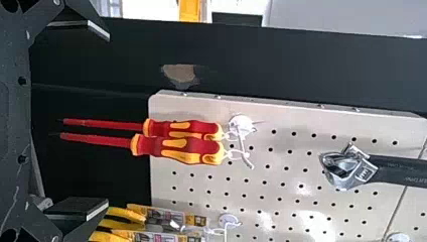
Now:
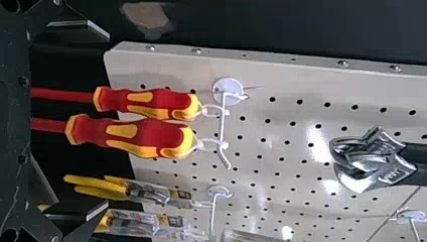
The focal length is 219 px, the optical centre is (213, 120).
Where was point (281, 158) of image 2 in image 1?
[282, 183]
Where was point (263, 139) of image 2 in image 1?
[267, 166]
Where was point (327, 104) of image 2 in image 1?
[314, 135]
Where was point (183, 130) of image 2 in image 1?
[218, 143]
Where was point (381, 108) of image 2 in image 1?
[352, 138]
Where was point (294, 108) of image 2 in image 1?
[290, 138]
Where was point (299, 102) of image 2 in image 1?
[293, 134]
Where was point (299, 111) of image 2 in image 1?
[294, 141]
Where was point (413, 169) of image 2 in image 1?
[376, 169]
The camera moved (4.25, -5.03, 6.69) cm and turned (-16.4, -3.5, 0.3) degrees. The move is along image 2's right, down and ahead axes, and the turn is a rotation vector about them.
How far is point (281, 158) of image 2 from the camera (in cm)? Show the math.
In image 1: (282, 183)
Lens distortion: small
Corrected for the turn = (282, 183) rotated by (16.4, 3.5, -0.3) degrees = (294, 119)
Shift in y = 119 − 158 = -39 px
Pixels from centre = 119 − 120 = -1 px
Depth = (focal length × move down − pixels from centre × move ahead) / shift = (219 × (-5.03) − (-1) × 6.69) / (-39) = (-1101.57 − (-6.69)) / (-39) = -1094.88 / (-39) = 28.1 cm
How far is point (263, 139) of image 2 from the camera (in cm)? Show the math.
In image 1: (267, 166)
Lens distortion: small
Corrected for the turn = (267, 166) rotated by (16.4, 3.5, -0.3) degrees = (280, 103)
Shift in y = 103 − 139 = -36 px
Pixels from centre = 103 − 120 = -17 px
Depth = (focal length × move down − pixels from centre × move ahead) / shift = (219 × (-5.03) − (-17) × 6.69) / (-36) = (-1101.57 − (-113.73)) / (-36) = -987.84 / (-36) = 27.4 cm
